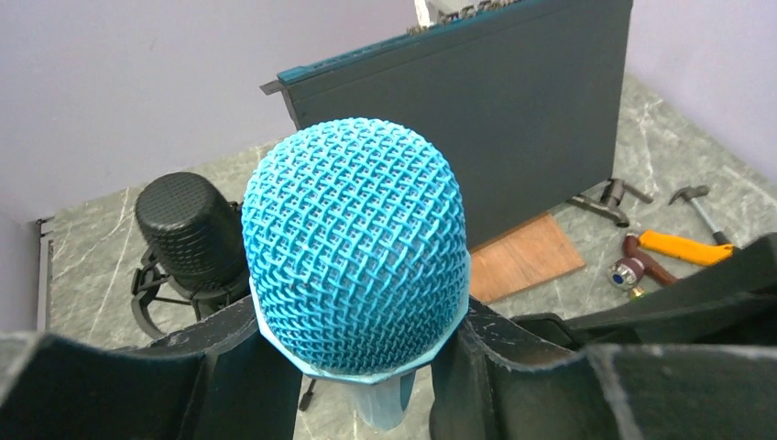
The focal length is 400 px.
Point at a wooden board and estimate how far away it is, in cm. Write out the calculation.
Location: (532, 254)
Edges: (505, 233), (531, 286)
Size in pixels = sqrt((531 - 505)^2 + (286 - 233)^2) = 59 px
Physical size: about 8.5 cm
Distance from the camera = focal length * physical size / size in pixels = 400 * 8.5 / 59 = 57.6 cm
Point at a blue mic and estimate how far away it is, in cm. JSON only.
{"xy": [355, 237], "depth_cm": 7.5}
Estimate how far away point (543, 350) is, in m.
0.07
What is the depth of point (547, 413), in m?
0.05
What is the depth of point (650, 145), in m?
0.70
